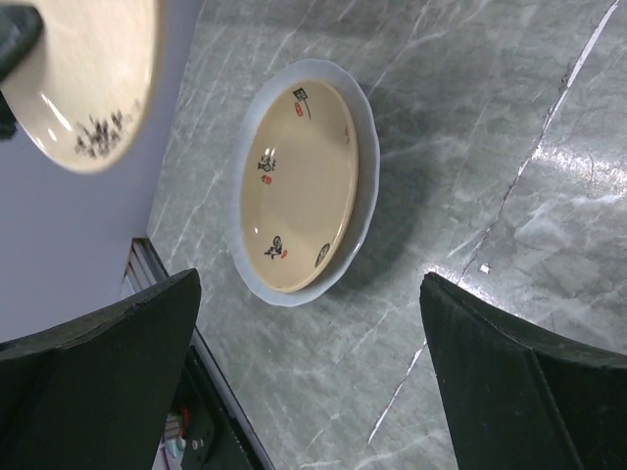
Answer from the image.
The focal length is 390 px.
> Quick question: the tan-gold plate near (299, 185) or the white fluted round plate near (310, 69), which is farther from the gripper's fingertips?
white fluted round plate
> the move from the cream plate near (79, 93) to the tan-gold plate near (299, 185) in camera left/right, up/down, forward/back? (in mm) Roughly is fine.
106 right, then 35 down, then 102 forward
